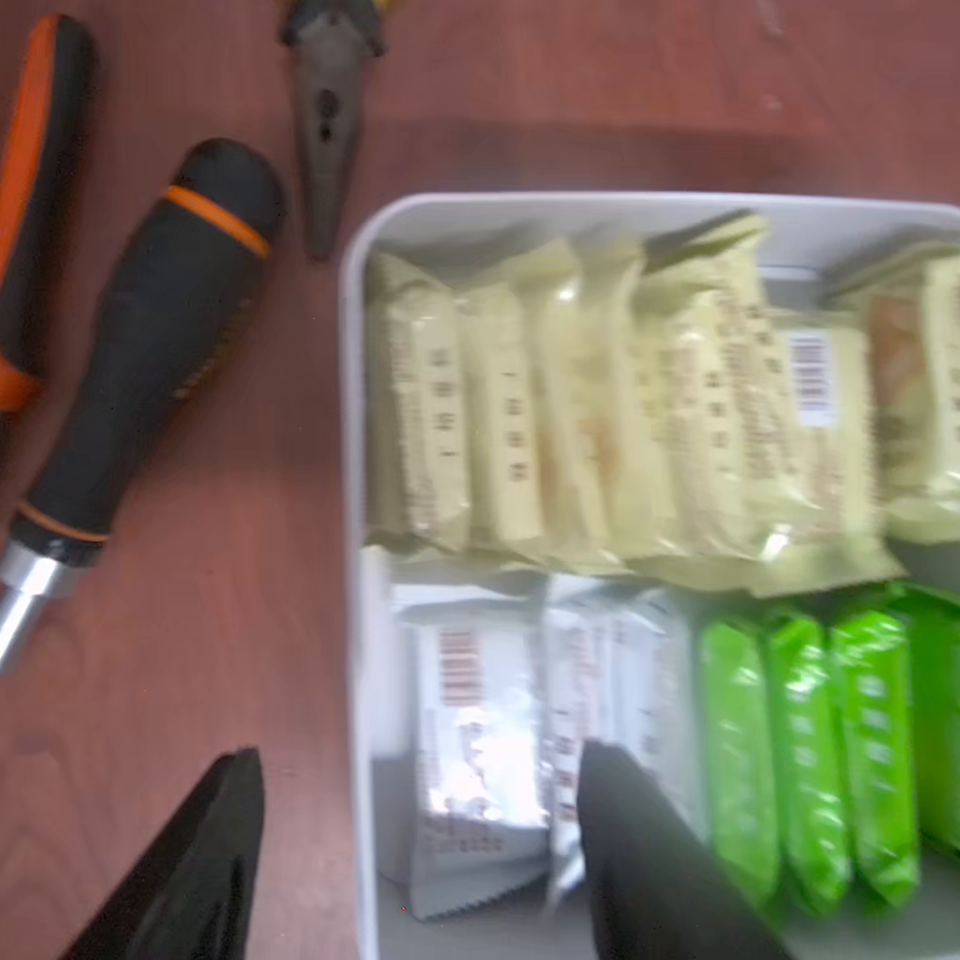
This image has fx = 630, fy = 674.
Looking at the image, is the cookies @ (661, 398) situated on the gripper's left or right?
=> right
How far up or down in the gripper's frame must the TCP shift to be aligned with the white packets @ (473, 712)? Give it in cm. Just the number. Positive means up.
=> -7.1
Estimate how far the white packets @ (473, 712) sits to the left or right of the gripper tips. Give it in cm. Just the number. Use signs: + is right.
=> +1.3
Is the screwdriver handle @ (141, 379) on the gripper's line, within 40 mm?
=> No.
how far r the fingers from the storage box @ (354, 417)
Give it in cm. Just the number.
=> 8.5
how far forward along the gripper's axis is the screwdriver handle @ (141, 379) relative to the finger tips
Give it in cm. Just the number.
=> 9.5
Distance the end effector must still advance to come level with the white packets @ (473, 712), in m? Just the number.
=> 0.065
